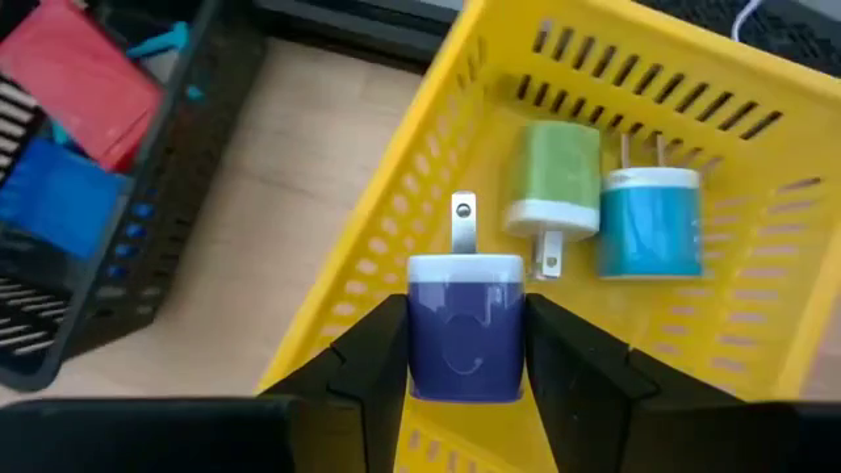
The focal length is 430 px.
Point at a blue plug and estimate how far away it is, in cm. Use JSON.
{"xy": [467, 323], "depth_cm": 10.2}
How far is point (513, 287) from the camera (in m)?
0.10
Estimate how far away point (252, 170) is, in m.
0.18
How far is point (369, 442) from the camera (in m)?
0.07
